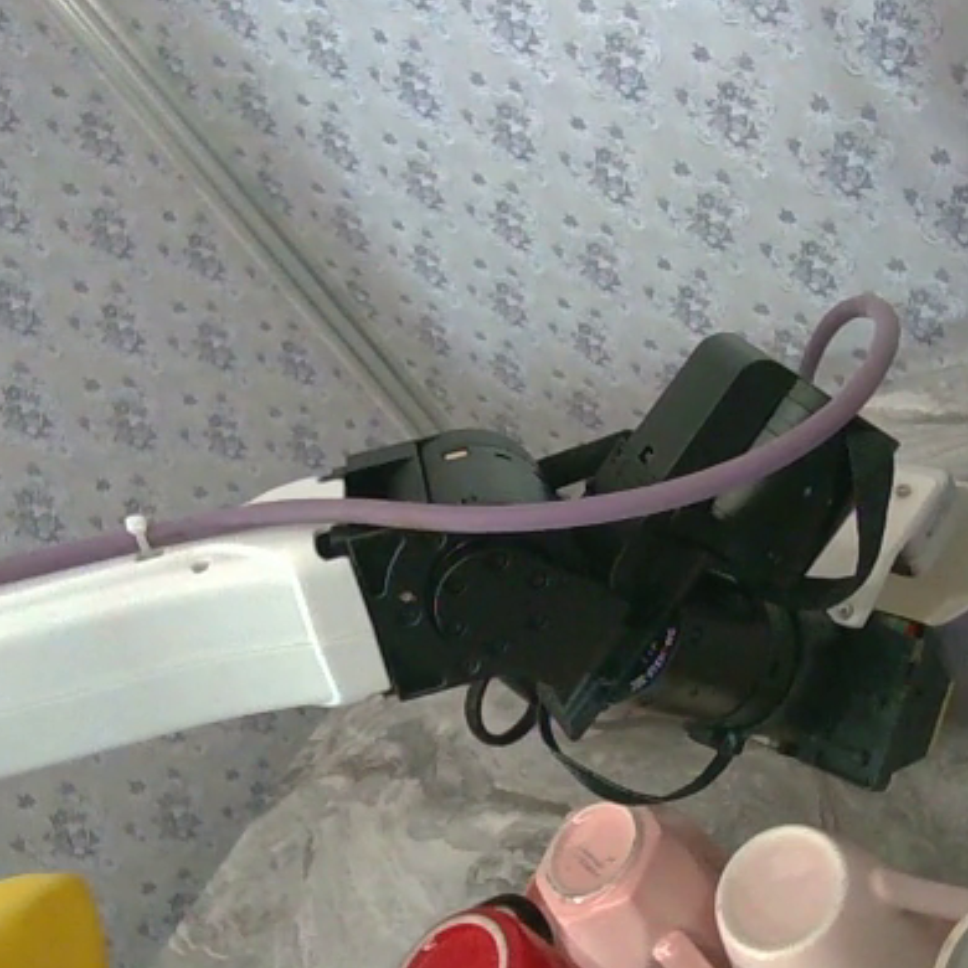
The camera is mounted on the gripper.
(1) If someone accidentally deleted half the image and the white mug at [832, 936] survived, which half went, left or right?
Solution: Left
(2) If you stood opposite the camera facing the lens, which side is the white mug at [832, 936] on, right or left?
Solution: Left
